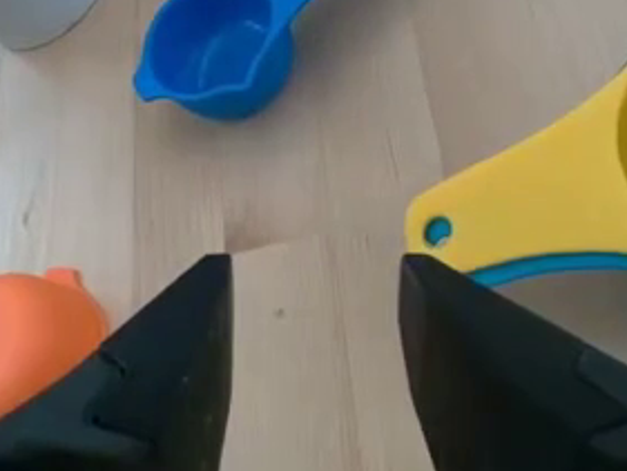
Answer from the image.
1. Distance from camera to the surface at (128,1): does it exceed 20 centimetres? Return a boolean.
true
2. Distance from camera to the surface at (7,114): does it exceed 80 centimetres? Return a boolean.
false
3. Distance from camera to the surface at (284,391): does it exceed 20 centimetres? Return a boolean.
true
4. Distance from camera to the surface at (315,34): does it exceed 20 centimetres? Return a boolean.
true
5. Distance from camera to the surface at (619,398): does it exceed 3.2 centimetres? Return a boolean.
true
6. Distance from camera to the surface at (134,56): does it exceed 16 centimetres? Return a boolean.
true
